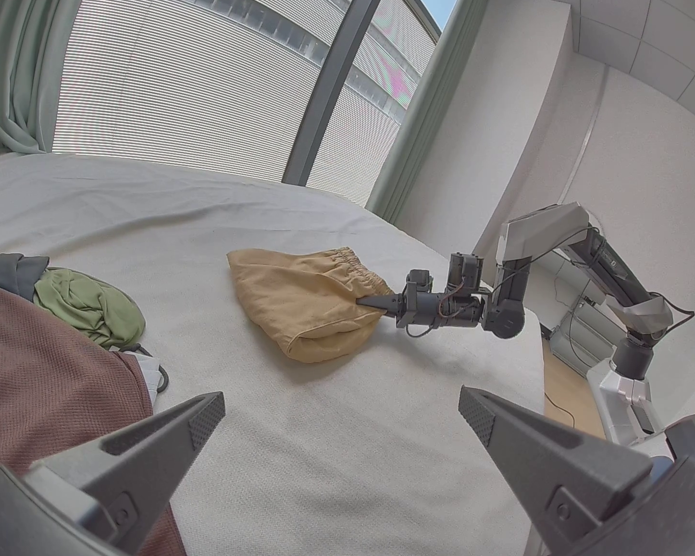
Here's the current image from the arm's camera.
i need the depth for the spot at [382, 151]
1.840 metres
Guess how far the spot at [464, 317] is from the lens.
0.396 metres
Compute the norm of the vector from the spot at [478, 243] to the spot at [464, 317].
1.868 metres
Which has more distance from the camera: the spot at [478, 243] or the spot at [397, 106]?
the spot at [478, 243]
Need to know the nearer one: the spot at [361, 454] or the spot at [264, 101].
the spot at [361, 454]
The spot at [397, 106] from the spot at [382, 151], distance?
0.375 metres
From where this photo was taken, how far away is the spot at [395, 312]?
0.409 metres
